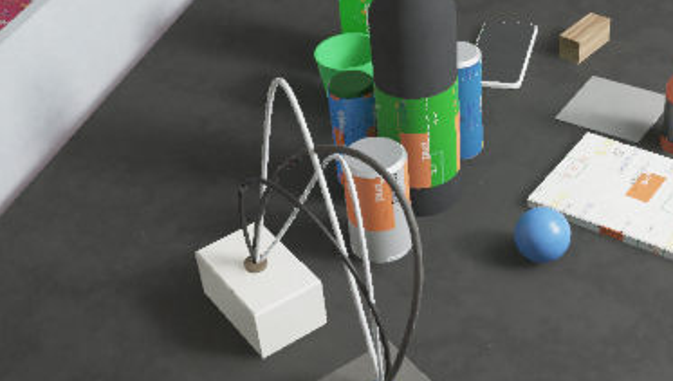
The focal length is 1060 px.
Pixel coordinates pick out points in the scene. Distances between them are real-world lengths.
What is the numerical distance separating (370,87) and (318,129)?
192mm

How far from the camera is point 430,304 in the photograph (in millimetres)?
1055

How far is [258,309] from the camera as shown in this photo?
988mm

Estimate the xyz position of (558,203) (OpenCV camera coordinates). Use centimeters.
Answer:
(24.0, 1.4, 114.0)

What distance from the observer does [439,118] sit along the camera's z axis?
3.564ft

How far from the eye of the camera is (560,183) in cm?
116.6

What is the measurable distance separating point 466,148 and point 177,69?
17.82 inches

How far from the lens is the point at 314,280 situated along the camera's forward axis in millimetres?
1011

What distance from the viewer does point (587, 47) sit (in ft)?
4.50

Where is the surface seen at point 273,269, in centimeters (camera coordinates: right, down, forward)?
(-6.1, 7.7, 102.9)

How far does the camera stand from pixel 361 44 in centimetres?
132.5

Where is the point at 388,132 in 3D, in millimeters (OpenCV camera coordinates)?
(55, -61, 1108)

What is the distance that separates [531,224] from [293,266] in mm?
242

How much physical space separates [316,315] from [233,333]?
0.09m

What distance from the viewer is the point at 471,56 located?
1157 millimetres

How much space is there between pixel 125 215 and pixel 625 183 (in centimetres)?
56.3

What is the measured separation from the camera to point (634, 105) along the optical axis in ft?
4.20
